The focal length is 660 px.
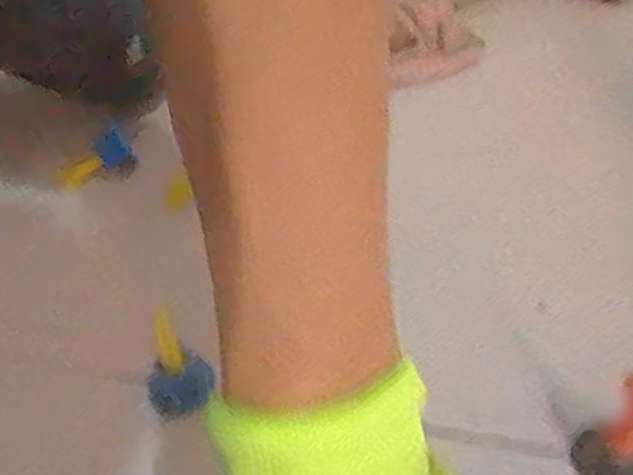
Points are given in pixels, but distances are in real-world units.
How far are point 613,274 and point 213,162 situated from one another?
19.4cm

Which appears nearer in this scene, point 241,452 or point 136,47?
point 241,452

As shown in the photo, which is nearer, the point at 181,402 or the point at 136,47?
the point at 181,402

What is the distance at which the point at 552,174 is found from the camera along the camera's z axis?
0.854 ft

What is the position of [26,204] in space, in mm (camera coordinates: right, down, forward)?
(-196, -22, 449)

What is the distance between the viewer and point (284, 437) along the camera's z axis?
0.178m

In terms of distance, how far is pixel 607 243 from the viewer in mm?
280

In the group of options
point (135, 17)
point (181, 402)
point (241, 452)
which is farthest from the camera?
point (135, 17)

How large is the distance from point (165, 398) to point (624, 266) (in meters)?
0.225

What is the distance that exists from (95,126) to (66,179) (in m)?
0.042

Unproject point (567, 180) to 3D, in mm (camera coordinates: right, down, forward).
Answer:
(97, -22, 258)

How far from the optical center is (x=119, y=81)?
1.485 feet

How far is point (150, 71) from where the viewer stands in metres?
0.441

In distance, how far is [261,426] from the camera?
0.180 m

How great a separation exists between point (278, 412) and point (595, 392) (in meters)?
0.191

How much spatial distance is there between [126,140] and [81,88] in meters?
0.051

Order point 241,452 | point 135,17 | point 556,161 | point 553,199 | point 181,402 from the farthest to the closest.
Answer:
point 135,17 > point 181,402 > point 553,199 > point 556,161 > point 241,452

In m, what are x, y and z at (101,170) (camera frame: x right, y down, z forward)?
(-0.147, -0.046, 0.455)

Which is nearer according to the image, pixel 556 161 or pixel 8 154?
pixel 556 161

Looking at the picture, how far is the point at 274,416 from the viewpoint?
0.589 feet

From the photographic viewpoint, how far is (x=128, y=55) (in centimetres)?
44.6

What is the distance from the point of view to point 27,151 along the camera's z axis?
0.464 meters

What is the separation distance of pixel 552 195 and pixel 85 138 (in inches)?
12.68
